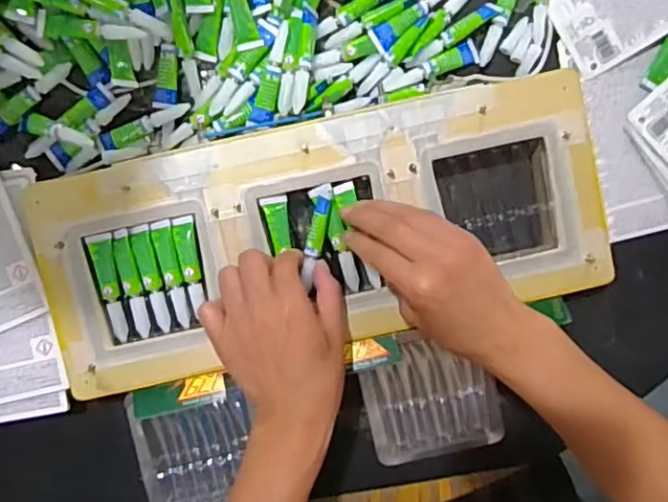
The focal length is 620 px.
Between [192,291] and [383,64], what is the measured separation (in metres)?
0.231

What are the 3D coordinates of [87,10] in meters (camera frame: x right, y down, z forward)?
(-0.183, -0.179, 0.458)

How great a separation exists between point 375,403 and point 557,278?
172 mm

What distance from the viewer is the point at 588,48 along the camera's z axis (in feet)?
1.617

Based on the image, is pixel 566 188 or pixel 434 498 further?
pixel 434 498

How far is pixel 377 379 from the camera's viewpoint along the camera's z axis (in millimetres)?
493

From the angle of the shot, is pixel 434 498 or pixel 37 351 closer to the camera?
pixel 37 351

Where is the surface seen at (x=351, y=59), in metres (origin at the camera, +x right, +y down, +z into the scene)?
(0.014, -0.151, 0.487)

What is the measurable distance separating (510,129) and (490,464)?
28.3 cm

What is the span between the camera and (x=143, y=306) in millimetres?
472

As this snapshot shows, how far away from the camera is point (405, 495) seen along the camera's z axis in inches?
21.00

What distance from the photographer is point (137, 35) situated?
0.471 metres

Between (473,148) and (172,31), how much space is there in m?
0.246

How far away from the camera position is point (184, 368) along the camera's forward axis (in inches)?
18.78

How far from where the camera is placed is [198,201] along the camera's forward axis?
46.3 cm

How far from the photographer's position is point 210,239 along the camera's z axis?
1.528 feet

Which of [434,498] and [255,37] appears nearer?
[255,37]

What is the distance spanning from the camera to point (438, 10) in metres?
0.484

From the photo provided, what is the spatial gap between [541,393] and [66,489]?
394 mm

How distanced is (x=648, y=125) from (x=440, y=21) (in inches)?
7.31

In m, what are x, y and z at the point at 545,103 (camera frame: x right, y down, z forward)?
(0.159, -0.110, 0.464)
